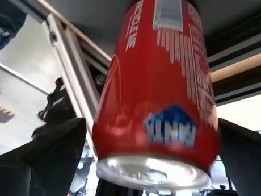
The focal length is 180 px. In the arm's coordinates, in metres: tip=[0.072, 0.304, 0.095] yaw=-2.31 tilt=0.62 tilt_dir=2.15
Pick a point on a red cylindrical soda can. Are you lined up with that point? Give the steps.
Red cylindrical soda can: pixel (160, 88)
Going straight down, the gripper lands at: (150, 127)
Error right in the image ≈ 0.002 m
Error up in the image ≈ 0.035 m
Image right, in the arm's axes = (cos(yaw), sin(yaw)) = (cos(-2.31), sin(-2.31)) = (-0.674, -0.739)
Image up, in the arm's axes = (-sin(yaw), cos(yaw)) = (0.739, -0.674)
Move = error right * image right + error up * image up = 0.002 * (-0.674, -0.739) + 0.035 * (0.739, -0.674) = (0.025, -0.025) m
Target = tip + move = (0.072, 0.304) + (0.025, -0.025) = (0.097, 0.279) m
Length of the move = sqrt(0.025^2 + (-0.025)^2) = 0.035 m
Lined up (within 0.02 m)? 0.035 >= 0.02, so no
